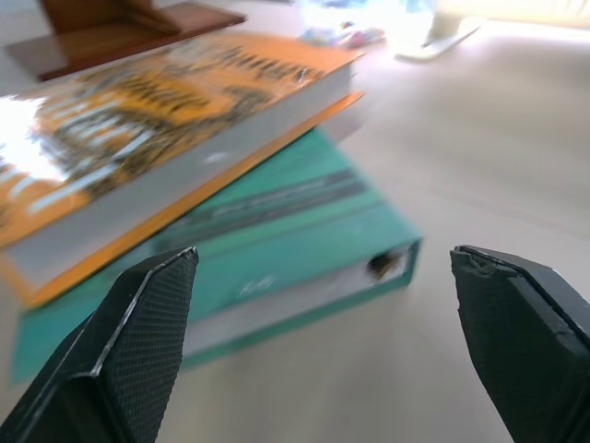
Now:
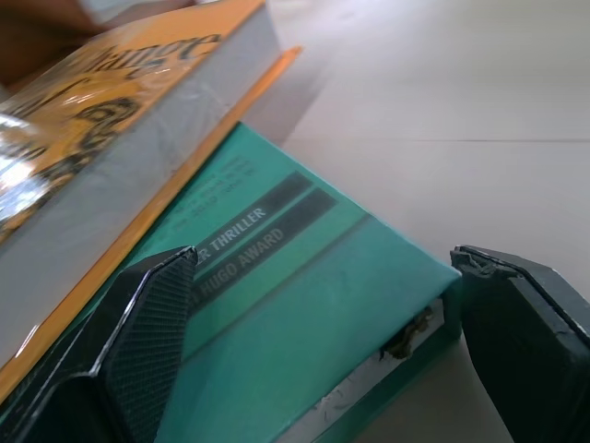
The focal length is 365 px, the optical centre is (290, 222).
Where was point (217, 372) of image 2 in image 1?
[237, 252]
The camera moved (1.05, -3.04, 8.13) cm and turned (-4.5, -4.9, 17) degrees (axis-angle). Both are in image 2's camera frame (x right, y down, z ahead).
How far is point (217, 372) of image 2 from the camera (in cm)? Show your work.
In image 1: (237, 252)
Lens distortion: small
Without the rotation = (237, 252) rotated by (4.5, 4.9, -17) degrees = (275, 233)
Shift in y = 233 - 372 = -139 px
Pixels from centre = 233 - 222 = 11 px
Depth = (focal length · move down - pixels from centre · move ahead) / shift = (365 · (-3.04) - 11 · 8.13) / (-139) = (-1109.6 - 89.43) / (-139) = -1199.03 / (-139) = 8.6 cm
